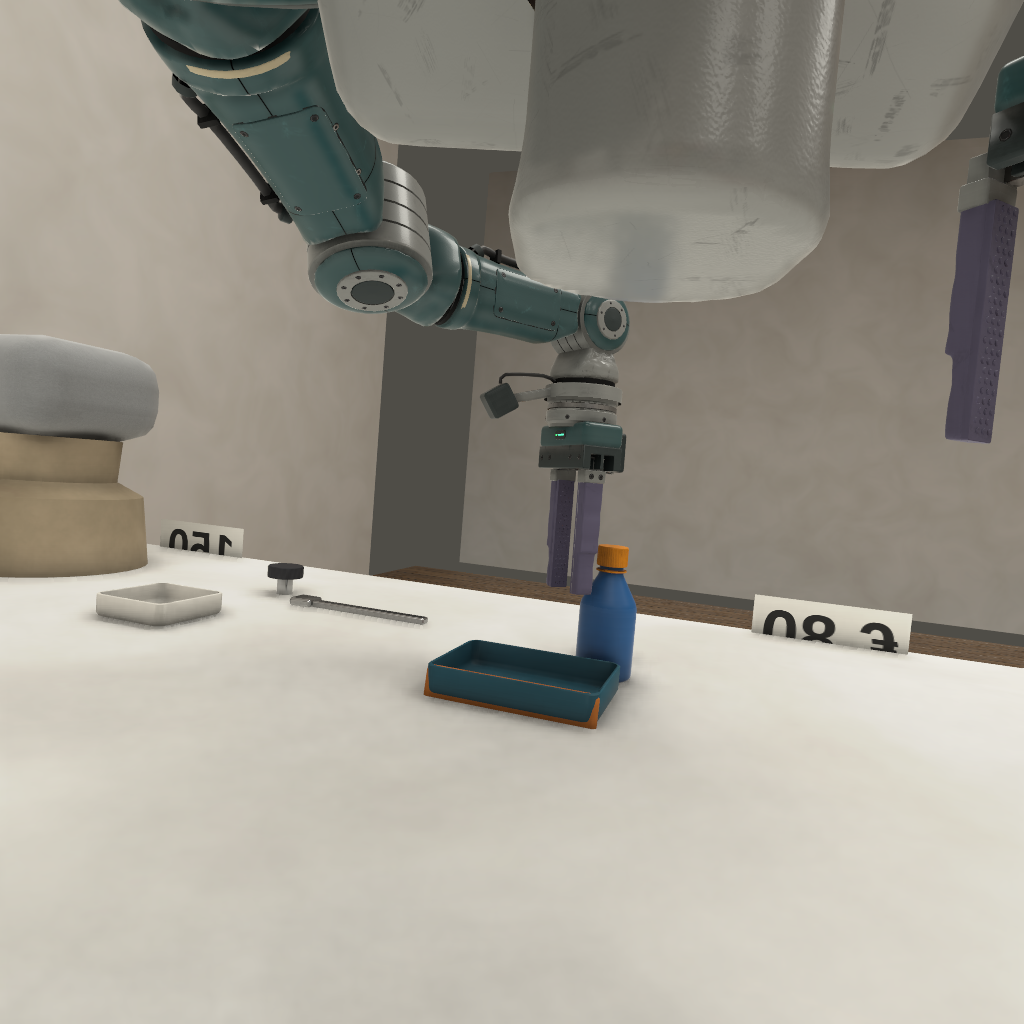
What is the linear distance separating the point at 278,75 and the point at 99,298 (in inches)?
109.74

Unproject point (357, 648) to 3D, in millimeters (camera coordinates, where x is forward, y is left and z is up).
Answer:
(658, 149, -132)

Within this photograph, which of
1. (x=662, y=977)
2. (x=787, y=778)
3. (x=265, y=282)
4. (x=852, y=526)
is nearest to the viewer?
(x=662, y=977)

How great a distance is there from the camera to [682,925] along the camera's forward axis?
0.281 m

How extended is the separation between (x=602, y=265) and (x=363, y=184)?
13.09 inches

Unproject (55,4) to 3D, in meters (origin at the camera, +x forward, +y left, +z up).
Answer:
(2.331, 1.563, 1.738)

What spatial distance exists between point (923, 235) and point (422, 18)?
6825 mm

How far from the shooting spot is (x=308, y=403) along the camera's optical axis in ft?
12.663

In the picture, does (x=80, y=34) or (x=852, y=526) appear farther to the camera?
(x=852, y=526)

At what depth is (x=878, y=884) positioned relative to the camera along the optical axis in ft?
1.061

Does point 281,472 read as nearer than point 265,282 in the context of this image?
No

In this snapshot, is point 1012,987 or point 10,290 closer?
point 1012,987

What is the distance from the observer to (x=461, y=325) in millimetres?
527

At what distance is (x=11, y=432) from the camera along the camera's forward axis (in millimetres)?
900

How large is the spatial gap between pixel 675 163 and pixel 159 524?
327.1 cm

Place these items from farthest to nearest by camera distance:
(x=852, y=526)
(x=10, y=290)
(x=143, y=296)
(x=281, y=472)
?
(x=852, y=526) > (x=281, y=472) > (x=143, y=296) > (x=10, y=290)

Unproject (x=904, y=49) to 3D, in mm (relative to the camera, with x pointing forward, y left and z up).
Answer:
(129, -74, 87)

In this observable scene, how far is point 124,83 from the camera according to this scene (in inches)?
102.42

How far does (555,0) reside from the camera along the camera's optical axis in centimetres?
8.1

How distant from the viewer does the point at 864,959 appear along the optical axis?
27.0cm

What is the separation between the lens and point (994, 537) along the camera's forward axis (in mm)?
5517

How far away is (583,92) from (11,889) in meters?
0.345

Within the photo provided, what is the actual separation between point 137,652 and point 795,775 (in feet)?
1.743
